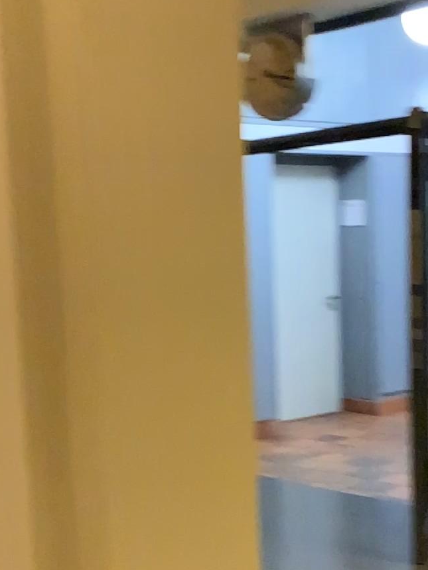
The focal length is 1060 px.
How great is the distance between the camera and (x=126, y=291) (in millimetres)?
2686

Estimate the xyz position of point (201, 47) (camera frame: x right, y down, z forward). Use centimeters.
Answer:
(-3, -62, 283)

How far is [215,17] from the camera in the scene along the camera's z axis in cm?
287

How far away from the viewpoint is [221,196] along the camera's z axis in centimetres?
288

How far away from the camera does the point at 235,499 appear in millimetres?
2938

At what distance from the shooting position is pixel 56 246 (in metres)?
2.69

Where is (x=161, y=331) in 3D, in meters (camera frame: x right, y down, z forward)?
(-0.14, 0.12, 2.75)

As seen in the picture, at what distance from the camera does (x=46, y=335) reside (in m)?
2.71

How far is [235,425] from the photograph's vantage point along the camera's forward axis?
2931 millimetres

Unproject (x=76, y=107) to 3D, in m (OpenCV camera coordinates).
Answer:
(-0.34, -0.44, 2.66)

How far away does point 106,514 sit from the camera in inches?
105

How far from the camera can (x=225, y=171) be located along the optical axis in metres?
2.90
